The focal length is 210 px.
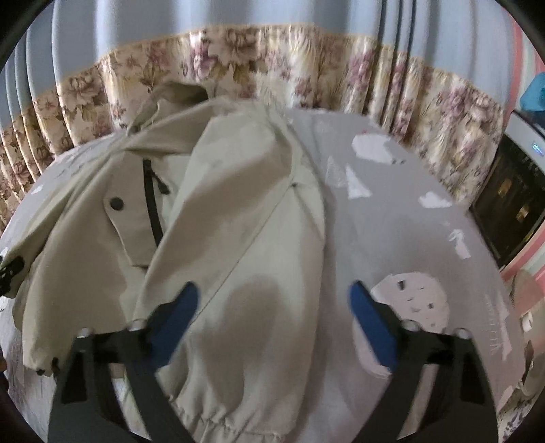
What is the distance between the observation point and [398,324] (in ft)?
0.221

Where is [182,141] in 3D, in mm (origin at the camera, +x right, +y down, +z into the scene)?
(-127, -117, 259)

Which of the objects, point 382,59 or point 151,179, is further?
point 382,59

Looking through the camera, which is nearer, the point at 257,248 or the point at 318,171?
the point at 257,248

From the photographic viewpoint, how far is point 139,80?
1.255 feet

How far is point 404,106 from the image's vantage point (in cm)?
50.6

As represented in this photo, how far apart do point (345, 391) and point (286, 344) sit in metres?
0.074

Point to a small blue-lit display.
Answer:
[537, 149]

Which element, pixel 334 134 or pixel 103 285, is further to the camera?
pixel 334 134

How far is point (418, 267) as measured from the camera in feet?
0.667

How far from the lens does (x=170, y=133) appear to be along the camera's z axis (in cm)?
24.7

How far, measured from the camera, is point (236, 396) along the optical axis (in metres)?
0.104

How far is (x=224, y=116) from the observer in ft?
0.932

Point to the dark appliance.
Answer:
(507,200)

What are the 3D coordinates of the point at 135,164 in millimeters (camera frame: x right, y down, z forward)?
(-161, -70, 200)

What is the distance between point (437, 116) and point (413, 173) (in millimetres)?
437

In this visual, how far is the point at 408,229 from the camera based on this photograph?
241 mm

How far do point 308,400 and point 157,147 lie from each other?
31.6 cm

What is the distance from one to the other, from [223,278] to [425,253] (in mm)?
243
